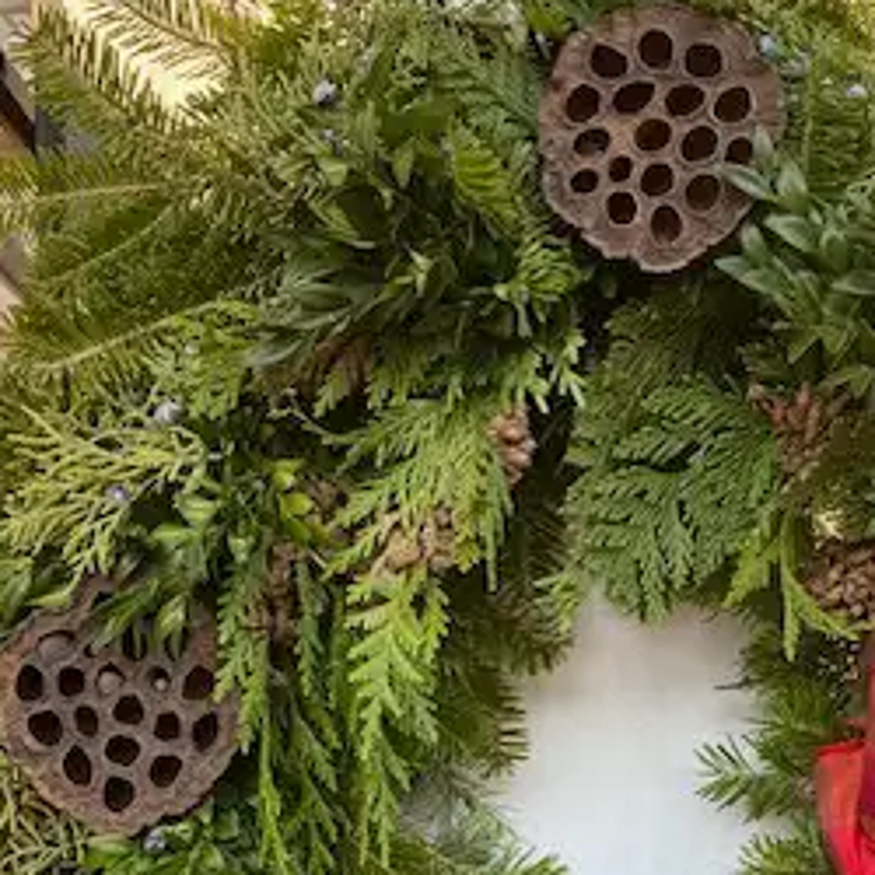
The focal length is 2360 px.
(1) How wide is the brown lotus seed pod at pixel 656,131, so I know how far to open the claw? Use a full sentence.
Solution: The real-world width of the brown lotus seed pod at pixel 656,131 is close to 0.073 m.
